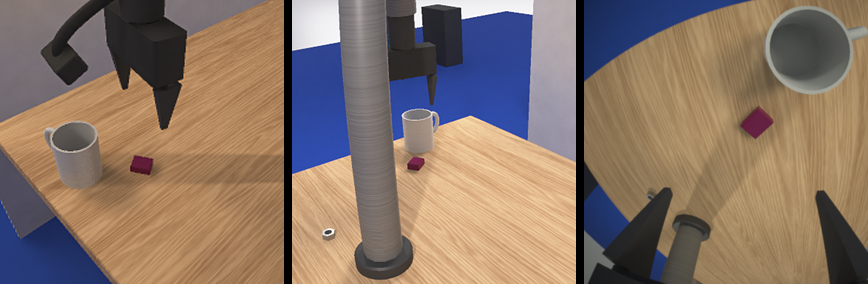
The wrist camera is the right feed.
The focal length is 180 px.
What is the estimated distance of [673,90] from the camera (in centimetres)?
22.7

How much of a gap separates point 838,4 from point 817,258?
61.0 centimetres

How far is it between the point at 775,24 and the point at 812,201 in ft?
0.969

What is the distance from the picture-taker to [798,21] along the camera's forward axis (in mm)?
141

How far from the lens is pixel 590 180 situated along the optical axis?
1.438m

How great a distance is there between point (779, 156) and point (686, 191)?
0.184m

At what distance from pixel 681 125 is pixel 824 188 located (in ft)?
0.840

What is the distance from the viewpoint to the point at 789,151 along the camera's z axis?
0.242 m

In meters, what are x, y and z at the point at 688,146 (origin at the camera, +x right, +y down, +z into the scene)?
(-0.058, 0.007, 0.267)

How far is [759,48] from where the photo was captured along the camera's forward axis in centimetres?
18.3

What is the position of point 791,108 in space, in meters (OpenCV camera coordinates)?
(0.082, -0.043, 0.211)

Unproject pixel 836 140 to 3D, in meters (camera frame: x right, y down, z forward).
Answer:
(0.158, -0.003, 0.219)

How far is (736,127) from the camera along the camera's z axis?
0.780 feet

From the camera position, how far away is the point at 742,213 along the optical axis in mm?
326

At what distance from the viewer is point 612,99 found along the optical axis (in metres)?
0.251

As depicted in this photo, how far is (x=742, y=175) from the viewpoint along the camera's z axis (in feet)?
0.911

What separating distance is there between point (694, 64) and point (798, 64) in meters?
0.126
